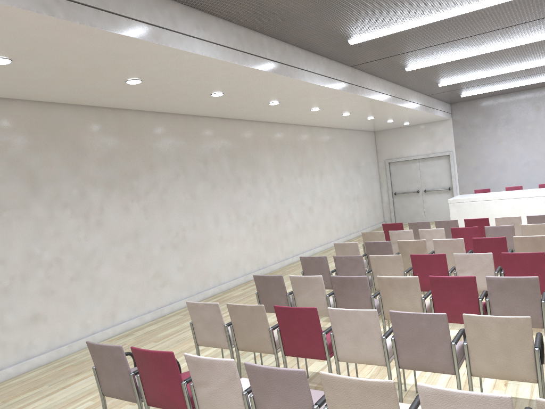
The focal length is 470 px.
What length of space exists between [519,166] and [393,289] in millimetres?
12244

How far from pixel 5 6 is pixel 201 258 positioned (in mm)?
6161

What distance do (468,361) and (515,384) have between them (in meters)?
0.99

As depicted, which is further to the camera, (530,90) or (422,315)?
(530,90)

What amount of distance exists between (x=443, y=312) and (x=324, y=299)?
1.33 m

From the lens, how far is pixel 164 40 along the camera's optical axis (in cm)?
471

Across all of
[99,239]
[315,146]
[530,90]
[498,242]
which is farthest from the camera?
[530,90]

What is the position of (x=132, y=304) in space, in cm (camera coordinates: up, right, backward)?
(-159, -225, -756)

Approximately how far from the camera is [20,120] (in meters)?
6.25

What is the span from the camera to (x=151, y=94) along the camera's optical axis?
6842 millimetres

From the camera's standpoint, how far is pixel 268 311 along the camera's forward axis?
6.04m

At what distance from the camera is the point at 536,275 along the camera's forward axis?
17.8 feet

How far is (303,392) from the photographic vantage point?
284cm

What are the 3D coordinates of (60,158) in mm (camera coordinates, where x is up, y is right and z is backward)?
(659, -3007, -6693)

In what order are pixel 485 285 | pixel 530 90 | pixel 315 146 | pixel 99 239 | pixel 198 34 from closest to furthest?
pixel 198 34 < pixel 485 285 < pixel 99 239 < pixel 315 146 < pixel 530 90

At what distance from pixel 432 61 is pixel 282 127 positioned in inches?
160

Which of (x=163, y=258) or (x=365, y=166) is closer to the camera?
(x=163, y=258)

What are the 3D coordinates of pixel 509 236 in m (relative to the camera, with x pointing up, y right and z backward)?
(-0.51, 3.88, -7.75)

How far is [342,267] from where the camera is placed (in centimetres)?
669

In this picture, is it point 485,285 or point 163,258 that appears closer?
point 485,285

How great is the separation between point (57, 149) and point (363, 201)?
11.3m

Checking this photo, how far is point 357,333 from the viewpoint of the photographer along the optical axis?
13.1 feet

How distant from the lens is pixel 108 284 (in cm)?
721
